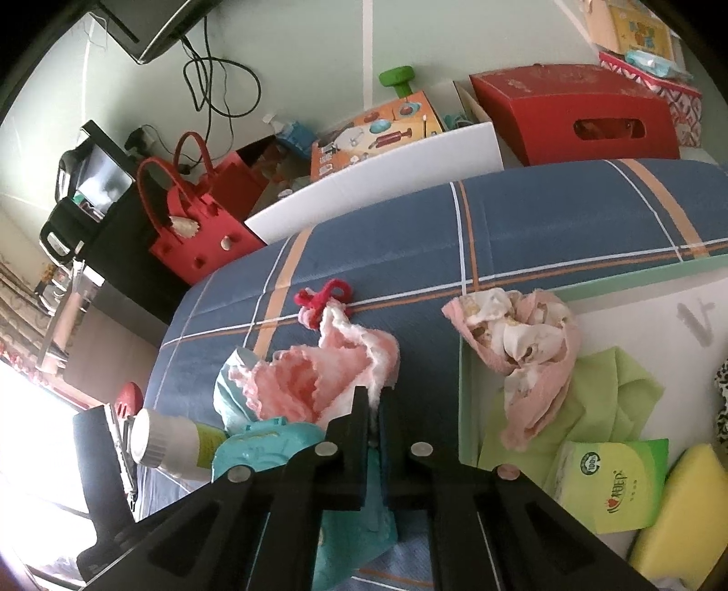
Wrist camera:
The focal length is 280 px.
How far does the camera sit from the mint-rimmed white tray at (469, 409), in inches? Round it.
~6 inches
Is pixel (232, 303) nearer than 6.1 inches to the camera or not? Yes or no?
no
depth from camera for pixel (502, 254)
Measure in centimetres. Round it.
~20 centimetres
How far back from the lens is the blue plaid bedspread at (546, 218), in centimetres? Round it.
~19 centimetres
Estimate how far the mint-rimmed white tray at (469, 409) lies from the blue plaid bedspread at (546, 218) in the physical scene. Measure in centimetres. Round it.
~18 centimetres
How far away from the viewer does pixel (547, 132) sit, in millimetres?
~257 millimetres
